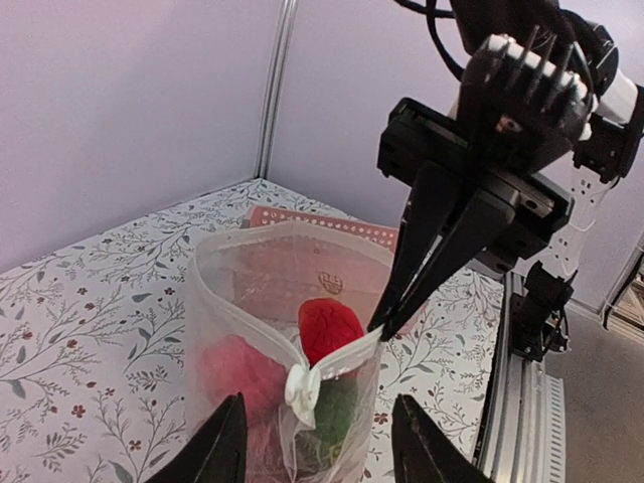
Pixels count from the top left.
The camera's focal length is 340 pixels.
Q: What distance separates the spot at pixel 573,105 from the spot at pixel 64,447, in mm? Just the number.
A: 441
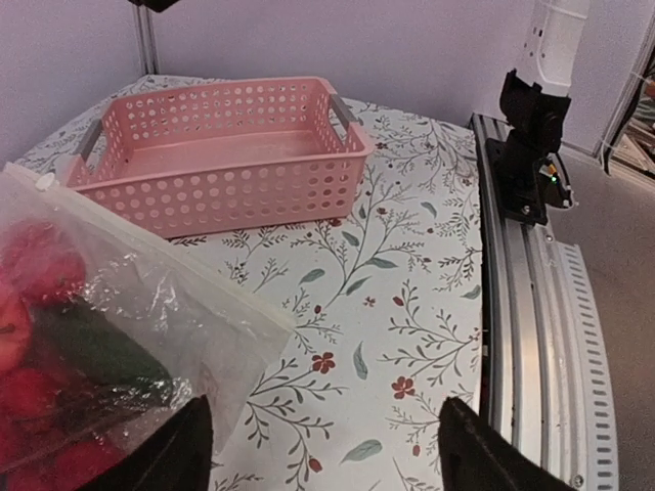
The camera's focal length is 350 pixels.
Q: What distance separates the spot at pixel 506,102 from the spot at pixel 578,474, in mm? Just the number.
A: 414
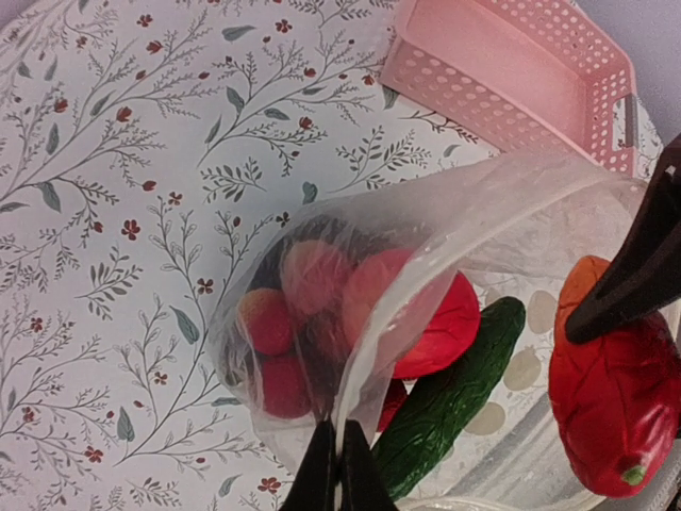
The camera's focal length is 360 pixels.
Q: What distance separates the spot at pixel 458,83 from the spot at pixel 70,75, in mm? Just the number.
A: 361
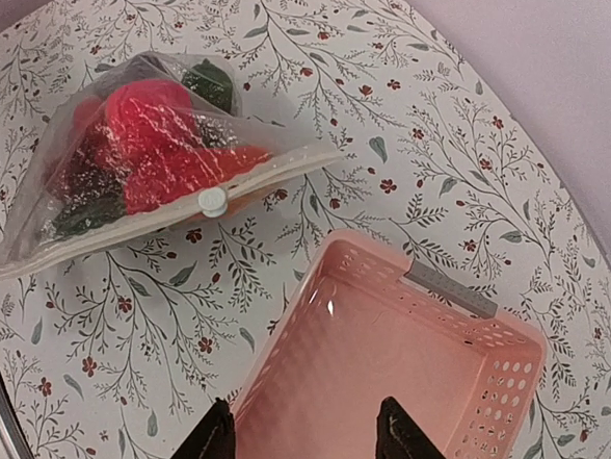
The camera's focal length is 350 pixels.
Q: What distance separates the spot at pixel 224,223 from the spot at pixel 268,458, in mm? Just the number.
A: 223
